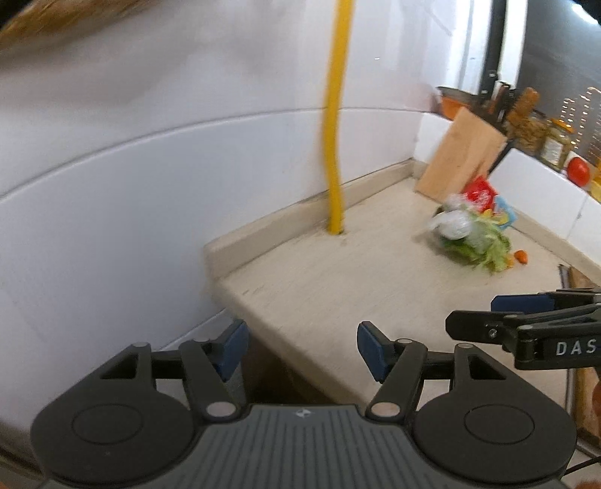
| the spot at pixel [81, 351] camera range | 21.2 centimeters. |
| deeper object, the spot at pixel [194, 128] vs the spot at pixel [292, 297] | The spot at pixel [292, 297]. |
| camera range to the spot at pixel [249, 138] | 26.2 centimeters. |
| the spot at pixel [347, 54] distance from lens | 28.8 centimeters. |
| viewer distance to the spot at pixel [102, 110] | 14.0 centimeters. |
